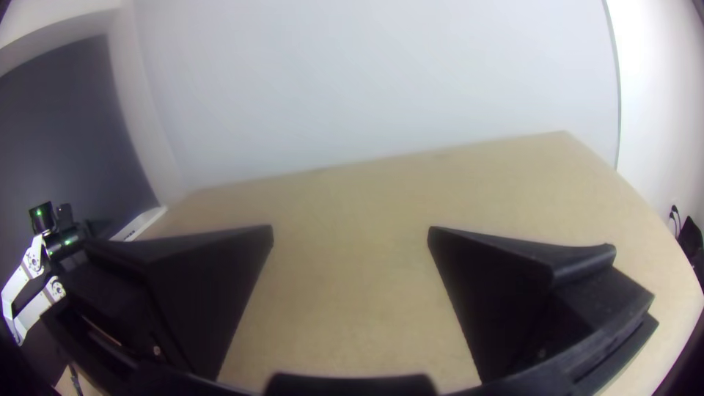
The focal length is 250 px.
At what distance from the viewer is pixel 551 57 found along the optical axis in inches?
17.67

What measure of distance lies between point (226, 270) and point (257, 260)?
0.072ft

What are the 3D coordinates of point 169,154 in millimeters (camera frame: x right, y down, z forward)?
(-986, -75, 1092)

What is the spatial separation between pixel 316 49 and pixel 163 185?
1325mm

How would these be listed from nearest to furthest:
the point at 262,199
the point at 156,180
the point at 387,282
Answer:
the point at 387,282, the point at 262,199, the point at 156,180

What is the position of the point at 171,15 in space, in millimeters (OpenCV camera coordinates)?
(-803, -679, 738)

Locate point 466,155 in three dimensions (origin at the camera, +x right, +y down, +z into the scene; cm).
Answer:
(22.7, -2.5, 47.1)

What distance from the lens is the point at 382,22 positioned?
22.05 inches

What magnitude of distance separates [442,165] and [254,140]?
2.114 ft

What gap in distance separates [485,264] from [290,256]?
324 mm

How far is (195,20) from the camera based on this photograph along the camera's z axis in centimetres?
71.4

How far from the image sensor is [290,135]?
0.783 metres

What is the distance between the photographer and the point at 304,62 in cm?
66.8

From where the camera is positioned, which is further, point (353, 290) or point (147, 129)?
point (147, 129)

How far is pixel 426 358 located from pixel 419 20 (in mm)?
650

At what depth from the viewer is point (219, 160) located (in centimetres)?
94.5

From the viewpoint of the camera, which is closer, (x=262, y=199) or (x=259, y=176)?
(x=262, y=199)

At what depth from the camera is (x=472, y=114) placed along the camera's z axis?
1.931 feet

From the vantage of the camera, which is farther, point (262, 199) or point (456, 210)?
point (262, 199)

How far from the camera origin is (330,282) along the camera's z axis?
0.894ft

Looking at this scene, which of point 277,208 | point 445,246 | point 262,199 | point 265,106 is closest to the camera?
point 445,246

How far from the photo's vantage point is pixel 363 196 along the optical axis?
1.479ft

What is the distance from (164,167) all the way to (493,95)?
1.588 metres
